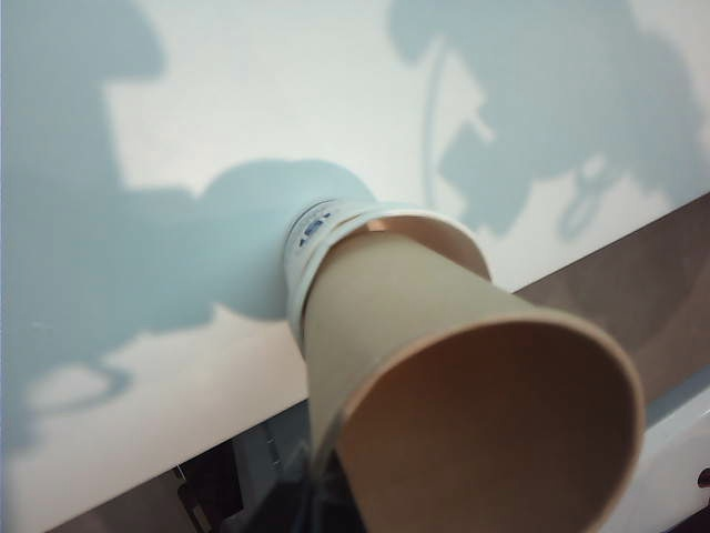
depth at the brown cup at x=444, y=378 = 16.3 cm.
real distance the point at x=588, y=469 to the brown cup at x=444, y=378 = 5.2 cm.
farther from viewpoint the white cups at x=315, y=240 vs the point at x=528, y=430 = The white cups at x=315, y=240.
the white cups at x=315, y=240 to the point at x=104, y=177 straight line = 10.3 cm.
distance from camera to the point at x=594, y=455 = 11.9 cm.
